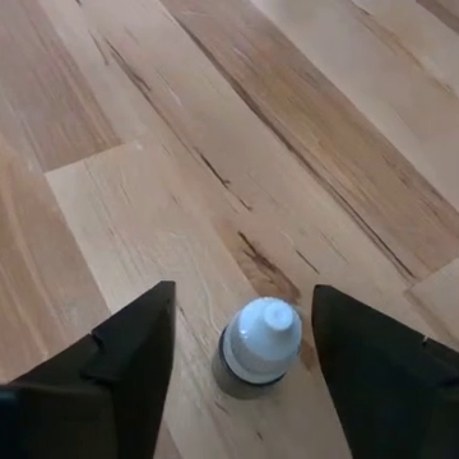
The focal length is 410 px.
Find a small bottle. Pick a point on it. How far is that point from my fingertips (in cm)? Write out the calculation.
Where the fingertips would meet: pixel (253, 305), depth ≈ 11.0 cm
Small bottle: pixel (260, 337), depth ≈ 8.5 cm
Forward = object depth - fingertip depth = 8.5 - 11.0 = -2.5 cm
Right of the fingertips ≈ -0.1 cm
Down from the fingertips ≈ 0.2 cm
Distance = sqrt(forward^2 + right^2 + down^2) = sqrt((-2.5)^2 + (-0.1)^2 + 0.2^2) = 2.5 cm
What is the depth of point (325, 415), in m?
0.12
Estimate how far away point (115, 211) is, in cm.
14.6
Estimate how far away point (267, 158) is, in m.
0.16
